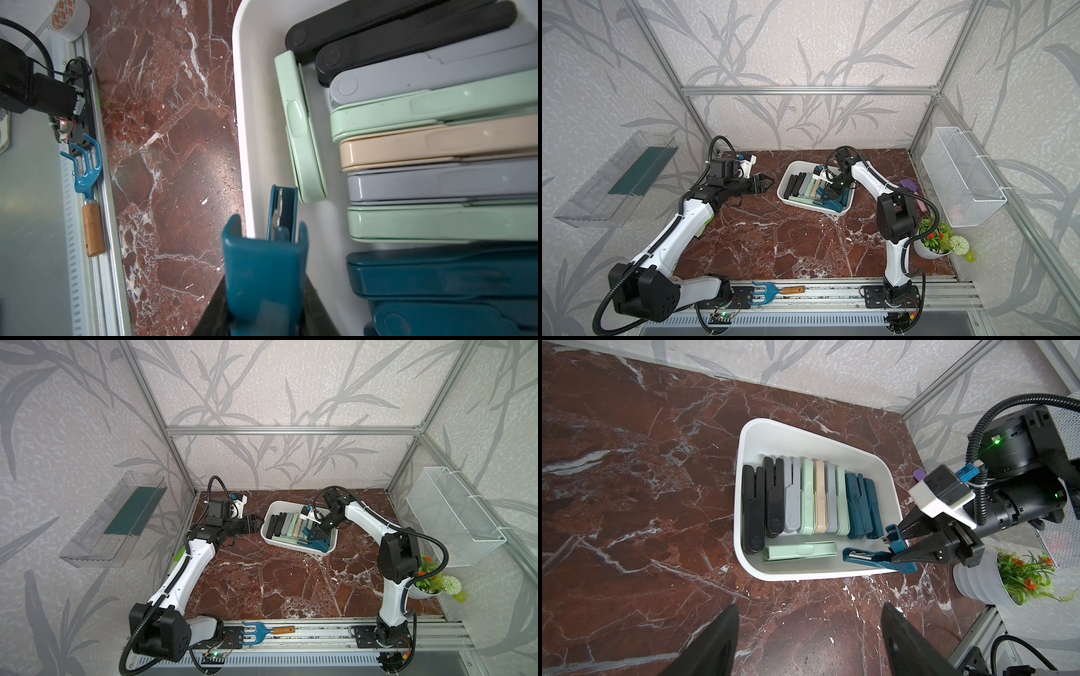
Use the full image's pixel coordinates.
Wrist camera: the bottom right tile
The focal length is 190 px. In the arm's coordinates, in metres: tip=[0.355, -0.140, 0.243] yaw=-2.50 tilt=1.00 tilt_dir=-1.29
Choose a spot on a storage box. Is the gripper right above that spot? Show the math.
Storage box: at (789, 439)
Where the gripper would land: (735, 606)
Gap right in the image ≈ 0.046 m
Gap up in the image ≈ 0.271 m
Image right, in the arm's axes = (cos(yaw), sin(yaw)) = (cos(-2.50), sin(-2.50)) = (-0.801, -0.598)
Image up, in the arm's axes = (-sin(yaw), cos(yaw)) = (0.598, -0.801)
Move = gap right × image right + gap up × image up = 0.046 × (-0.801, -0.598) + 0.271 × (0.598, -0.801) = (0.125, -0.245) m
Target = tip + move = (0.355, -0.140) + (0.125, -0.245) = (0.480, -0.385) m
Length of the move = √(0.125² + (-0.245)²) = 0.275 m
Lined up (within 0.02 m)? 0.275 ≥ 0.02, so no
